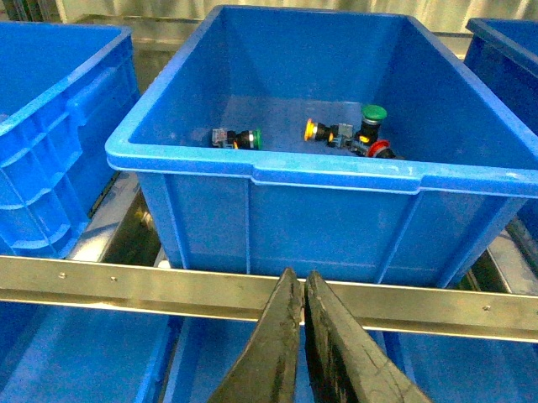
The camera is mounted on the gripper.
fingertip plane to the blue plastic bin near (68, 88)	28.9cm
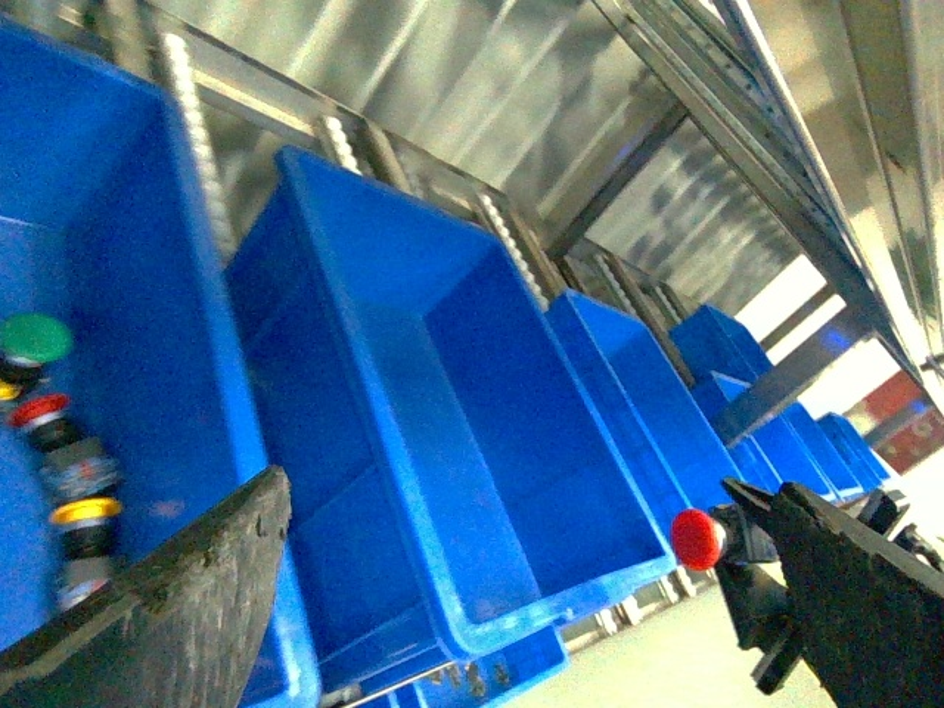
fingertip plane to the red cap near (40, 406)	23.5cm
